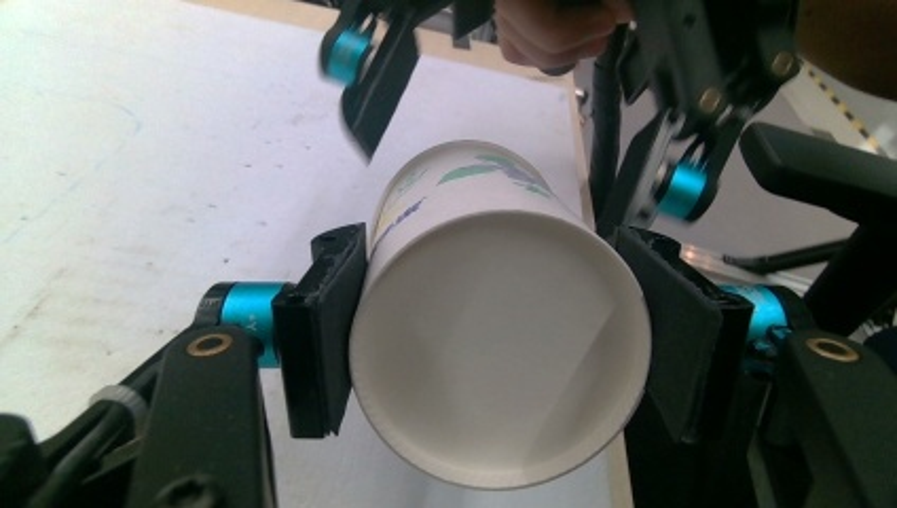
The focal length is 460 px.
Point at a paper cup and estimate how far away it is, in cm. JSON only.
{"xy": [500, 346], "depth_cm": 8.3}
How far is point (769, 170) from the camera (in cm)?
33.9
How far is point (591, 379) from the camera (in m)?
0.085
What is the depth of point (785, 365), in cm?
6.7
